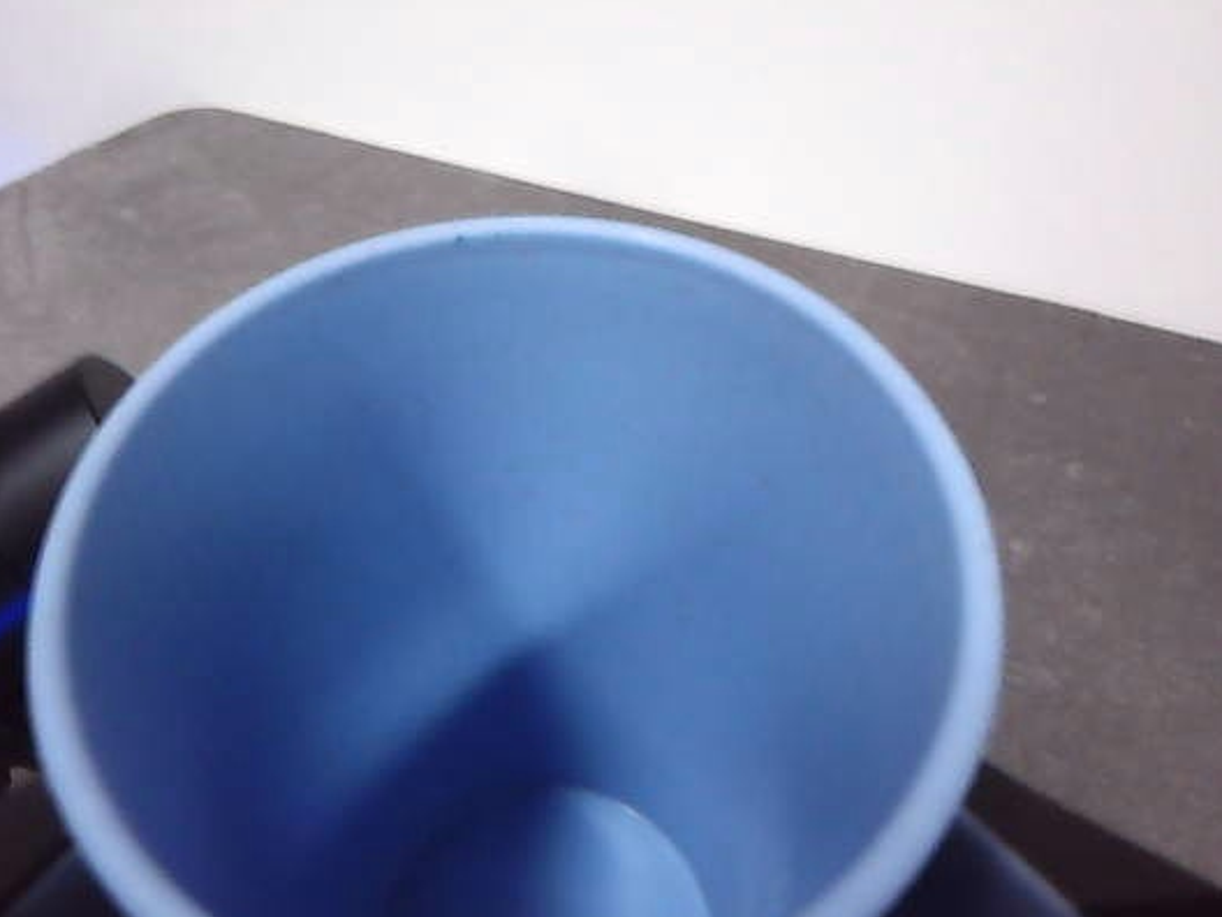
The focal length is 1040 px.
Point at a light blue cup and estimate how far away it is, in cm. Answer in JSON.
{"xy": [510, 628], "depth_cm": 14.2}
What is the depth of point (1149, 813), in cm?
44.8
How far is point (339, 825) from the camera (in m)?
0.133
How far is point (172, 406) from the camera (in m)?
0.094
